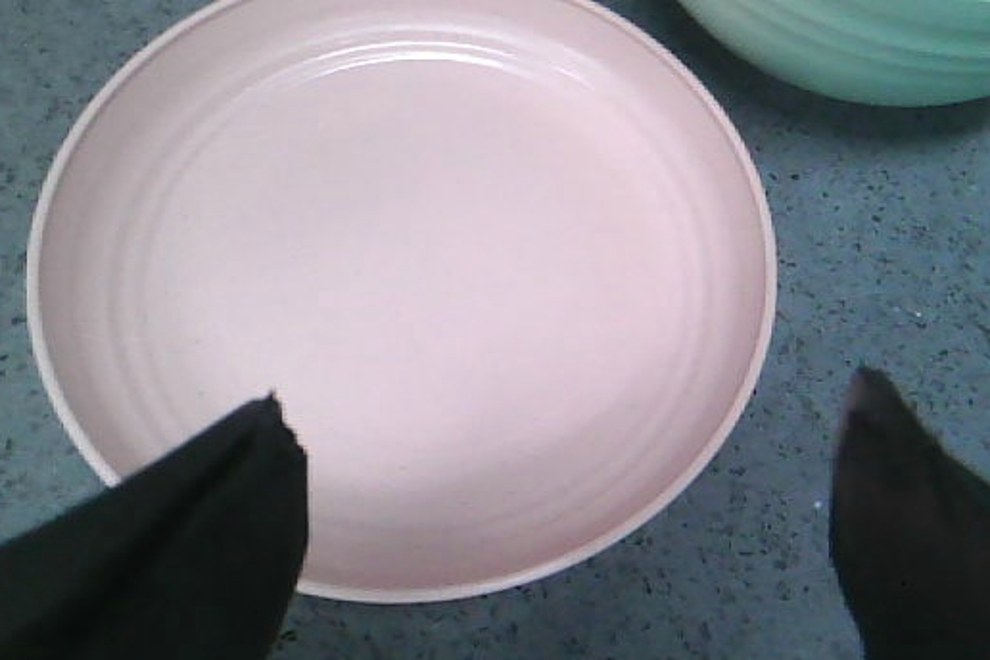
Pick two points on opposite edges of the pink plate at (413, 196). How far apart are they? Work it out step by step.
True size ≈ 19.3 cm
Edges: (95, 99), (716, 447)
Size in the image = √((716 − 95)² + (447 − 99)²) = 712 px
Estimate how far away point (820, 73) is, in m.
0.27
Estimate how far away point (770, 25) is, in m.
0.26
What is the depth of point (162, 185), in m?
0.27
